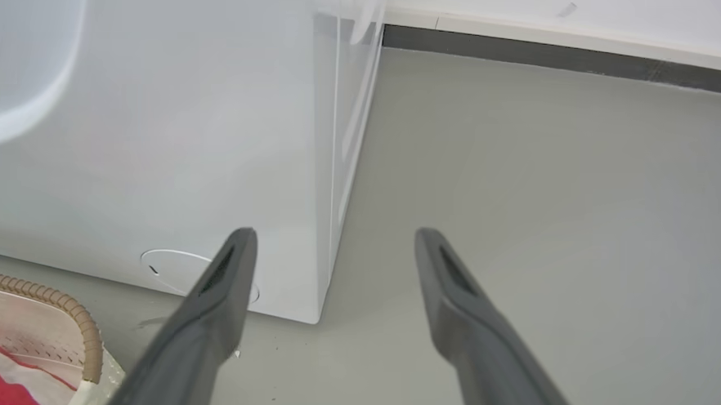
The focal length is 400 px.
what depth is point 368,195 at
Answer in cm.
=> roughly 57.3cm
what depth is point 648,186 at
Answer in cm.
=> roughly 61.3cm
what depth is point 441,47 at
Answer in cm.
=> roughly 79.4cm
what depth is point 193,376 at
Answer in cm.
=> roughly 6.8cm
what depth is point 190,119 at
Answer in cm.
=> roughly 20.7cm
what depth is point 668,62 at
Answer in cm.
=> roughly 73.7cm
